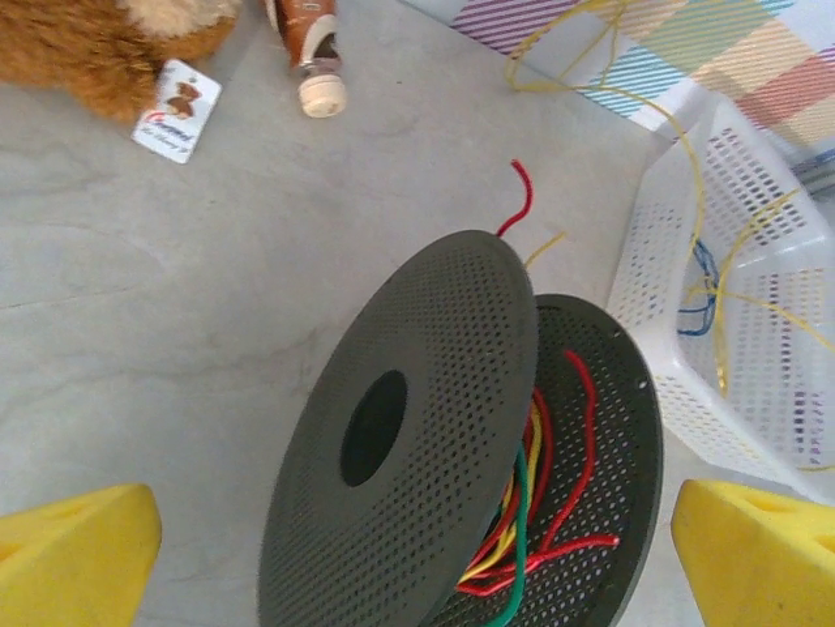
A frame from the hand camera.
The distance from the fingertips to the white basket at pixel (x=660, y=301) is 371 mm.
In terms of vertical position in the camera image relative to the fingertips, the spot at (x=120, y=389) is further up.
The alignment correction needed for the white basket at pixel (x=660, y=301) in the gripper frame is 198 mm right and 95 mm down.
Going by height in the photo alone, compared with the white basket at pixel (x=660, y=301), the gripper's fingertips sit lower.
